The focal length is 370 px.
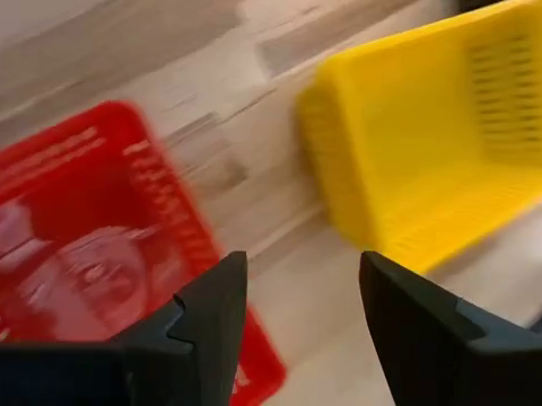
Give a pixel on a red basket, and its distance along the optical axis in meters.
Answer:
[37, 259], 0.182 meters

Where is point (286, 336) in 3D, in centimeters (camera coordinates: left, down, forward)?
(-1.0, 9.3, 25.2)

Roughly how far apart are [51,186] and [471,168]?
0.958ft

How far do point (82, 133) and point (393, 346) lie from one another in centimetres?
17.1

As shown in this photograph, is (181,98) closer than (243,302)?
No

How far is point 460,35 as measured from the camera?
262mm

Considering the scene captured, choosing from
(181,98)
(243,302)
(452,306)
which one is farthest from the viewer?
(181,98)

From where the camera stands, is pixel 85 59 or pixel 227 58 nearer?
pixel 85 59

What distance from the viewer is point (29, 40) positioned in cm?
16.8

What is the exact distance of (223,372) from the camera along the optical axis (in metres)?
0.073

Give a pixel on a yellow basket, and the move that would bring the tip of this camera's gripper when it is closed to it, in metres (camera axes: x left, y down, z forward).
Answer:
[454, 135], offset (-0.130, -0.072, 0.170)

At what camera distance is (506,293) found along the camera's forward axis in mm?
346

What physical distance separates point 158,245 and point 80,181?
0.169 ft

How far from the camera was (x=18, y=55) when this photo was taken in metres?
0.167

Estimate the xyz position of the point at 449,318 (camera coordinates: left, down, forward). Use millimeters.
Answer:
(-32, 21, 65)

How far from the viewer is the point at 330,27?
227 mm

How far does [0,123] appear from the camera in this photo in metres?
0.169

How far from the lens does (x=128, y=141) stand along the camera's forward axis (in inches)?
7.49

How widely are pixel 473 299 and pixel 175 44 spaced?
0.320 meters
